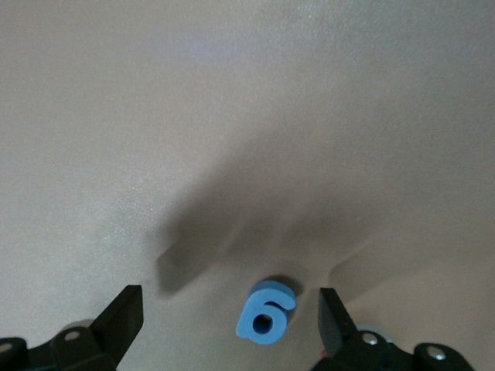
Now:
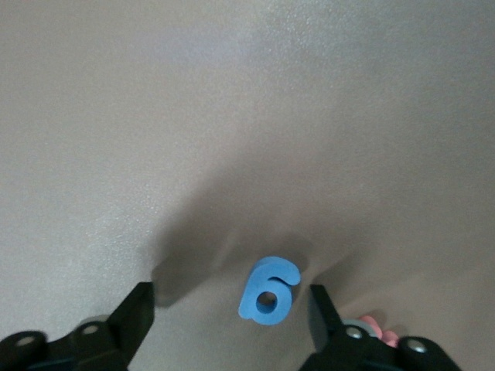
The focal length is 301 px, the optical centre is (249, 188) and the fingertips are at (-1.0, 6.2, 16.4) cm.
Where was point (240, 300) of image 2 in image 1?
[239, 319]
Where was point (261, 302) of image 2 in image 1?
[258, 322]
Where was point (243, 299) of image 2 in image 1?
[240, 320]
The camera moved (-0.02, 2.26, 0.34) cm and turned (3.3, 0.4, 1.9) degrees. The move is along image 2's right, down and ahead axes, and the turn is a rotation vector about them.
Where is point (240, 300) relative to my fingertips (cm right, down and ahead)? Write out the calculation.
In image 1: (239, 319)
Lens distortion: small
With the camera's turn undone = (239, 319) rotated by (-3.3, -0.4, -1.9) degrees = (241, 341)
Disparity in y = 341 - 300 = 41 px
Pixels from centre = 341 - 188 = 153 px
Depth = (focal length * move down - pixels from centre * move ahead) / disparity = (301 * 2.26 - 153 * 0.34) / 41 = (680.26 - 52.02) / 41 = 628.24 / 41 = 15.3 cm
Right of the camera = (x - centre x) * depth / focal length = (240 - 249) * 15.3 / 301 = -0.5 cm
Down from the camera = (y - centre y) * depth / focal length = (300 - 188) * 15.3 / 301 = 5.7 cm
From the fingertips = (right, down, depth) - fingertips = (-0.5, 5.7, 15.3) - (-1.0, 6.2, 16.4) = (0.5, -0.5, -1.1) cm
Between the fingers? yes
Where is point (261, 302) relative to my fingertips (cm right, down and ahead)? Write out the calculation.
In image 1: (258, 322)
Lens distortion: small
With the camera's turn undone = (258, 322) rotated by (-3.3, -0.4, -1.9) degrees = (261, 343)
Disparity in y = 343 - 302 = 41 px
Pixels from centre = 343 - 188 = 155 px
Depth = (focal length * move down - pixels from centre * move ahead) / disparity = (301 * 2.26 - 155 * 0.34) / 41 = (680.26 - 52.7) / 41 = 627.56 / 41 = 15.3 cm
Right of the camera = (x - centre x) * depth / focal length = (261 - 249) * 15.3 / 301 = 0.6 cm
Down from the camera = (y - centre y) * depth / focal length = (302 - 188) * 15.3 / 301 = 5.8 cm
From the fingertips = (right, down, depth) - fingertips = (0.6, 5.8, 15.3) - (-1.0, 6.2, 16.4) = (1.6, -0.4, -1.1) cm
Between the fingers? yes
